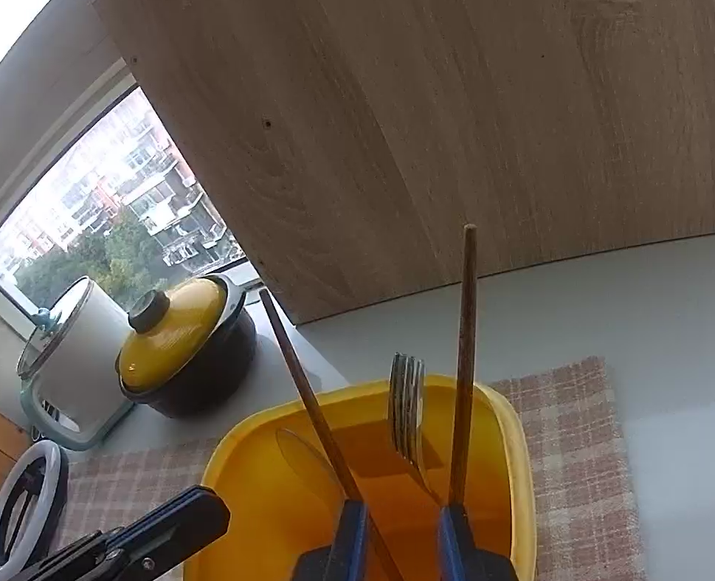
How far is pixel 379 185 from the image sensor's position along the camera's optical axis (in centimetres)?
38.4

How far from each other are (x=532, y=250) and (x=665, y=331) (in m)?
0.14

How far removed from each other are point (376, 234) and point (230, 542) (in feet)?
0.96

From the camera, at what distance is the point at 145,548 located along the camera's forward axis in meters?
0.13

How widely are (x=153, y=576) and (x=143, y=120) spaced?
517mm

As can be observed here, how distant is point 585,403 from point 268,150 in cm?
32.3

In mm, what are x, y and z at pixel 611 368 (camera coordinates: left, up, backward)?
(-184, -50, -290)

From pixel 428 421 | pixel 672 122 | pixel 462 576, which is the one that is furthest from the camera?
pixel 672 122

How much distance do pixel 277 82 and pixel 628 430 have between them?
0.37 metres

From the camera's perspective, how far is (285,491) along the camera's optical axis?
0.22 meters

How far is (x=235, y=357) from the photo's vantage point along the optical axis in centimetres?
44.7

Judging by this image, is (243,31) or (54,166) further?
(54,166)

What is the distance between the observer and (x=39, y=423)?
454 mm

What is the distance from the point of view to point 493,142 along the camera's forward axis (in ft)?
1.12

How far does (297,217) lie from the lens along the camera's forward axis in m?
0.41

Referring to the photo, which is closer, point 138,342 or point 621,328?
point 621,328

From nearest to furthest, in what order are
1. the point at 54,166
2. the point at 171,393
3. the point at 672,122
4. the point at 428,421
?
the point at 428,421
the point at 672,122
the point at 171,393
the point at 54,166

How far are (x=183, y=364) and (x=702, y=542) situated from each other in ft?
1.46

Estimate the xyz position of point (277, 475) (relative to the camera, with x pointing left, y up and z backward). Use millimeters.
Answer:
(42, -93, -217)

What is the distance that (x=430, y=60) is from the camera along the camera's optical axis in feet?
1.03

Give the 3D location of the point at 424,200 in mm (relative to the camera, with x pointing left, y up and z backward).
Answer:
(-56, 79, -385)

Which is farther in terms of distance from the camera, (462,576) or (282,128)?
(282,128)

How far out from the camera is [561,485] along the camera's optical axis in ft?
0.80
